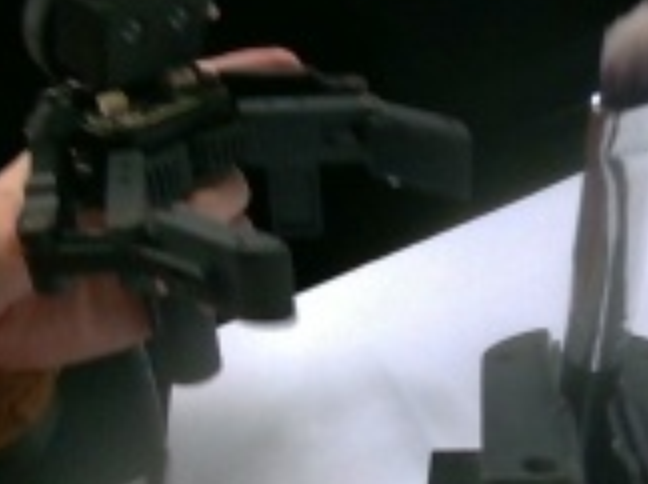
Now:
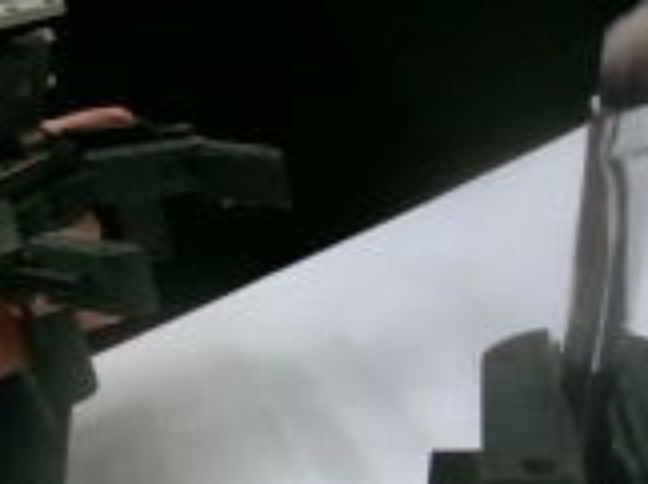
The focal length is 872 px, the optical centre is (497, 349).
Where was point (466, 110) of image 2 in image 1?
[562, 109]
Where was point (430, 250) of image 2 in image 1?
[535, 243]
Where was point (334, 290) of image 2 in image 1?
[435, 280]
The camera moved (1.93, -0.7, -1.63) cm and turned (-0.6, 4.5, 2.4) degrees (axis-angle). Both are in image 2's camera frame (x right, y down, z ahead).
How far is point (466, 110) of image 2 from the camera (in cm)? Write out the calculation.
In image 1: (562, 109)
Lens distortion: small
With the camera's turn undone = (562, 109) rotated by (0.6, -4.5, -2.4) degrees = (483, 99)
Disparity in x = 483 - 466 = 17 px
Pixels from centre = 483 - 497 = -14 px
Depth = (focal length * move right - pixels from centre * move ahead) / disparity = (872 * 1.93 - (-14) * (-1.63)) / 17 = (1682.96 - 22.82) / 17 = 1660.14 / 17 = 97.7 cm
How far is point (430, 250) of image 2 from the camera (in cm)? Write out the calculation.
In image 1: (535, 243)
Lens distortion: small
With the camera's turn undone = (535, 243) rotated by (0.6, -4.5, -2.4) degrees = (462, 234)
Disparity in x = 462 - 430 = 32 px
Pixels from centre = 462 - 497 = -35 px
Depth = (focal length * move right - pixels from centre * move ahead) / disparity = (872 * 1.93 - (-35) * (-1.63)) / 32 = (1682.96 - 57.05) / 32 = 1625.91 / 32 = 50.8 cm
